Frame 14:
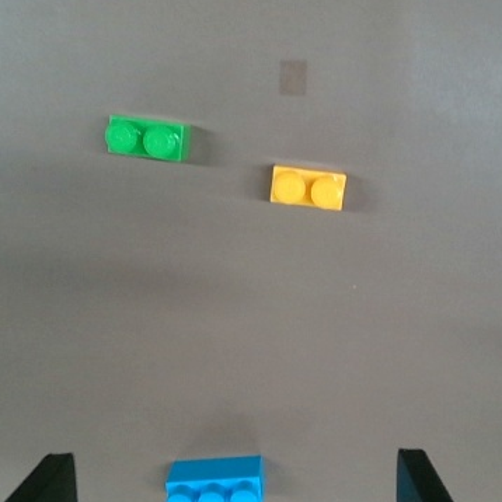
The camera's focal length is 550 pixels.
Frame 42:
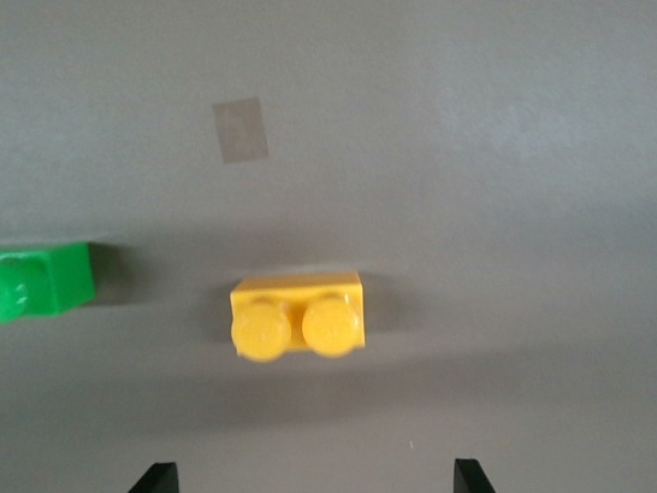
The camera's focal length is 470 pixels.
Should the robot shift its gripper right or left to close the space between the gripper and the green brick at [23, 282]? Left
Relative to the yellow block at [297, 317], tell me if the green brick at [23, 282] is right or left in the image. Left
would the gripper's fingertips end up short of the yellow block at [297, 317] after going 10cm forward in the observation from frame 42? No
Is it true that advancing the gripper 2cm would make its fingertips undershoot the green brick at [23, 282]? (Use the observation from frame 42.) Yes
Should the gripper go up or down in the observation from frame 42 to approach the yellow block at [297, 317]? Up
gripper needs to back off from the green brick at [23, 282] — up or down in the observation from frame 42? Down
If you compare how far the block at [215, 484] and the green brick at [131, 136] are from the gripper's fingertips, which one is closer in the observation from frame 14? The green brick
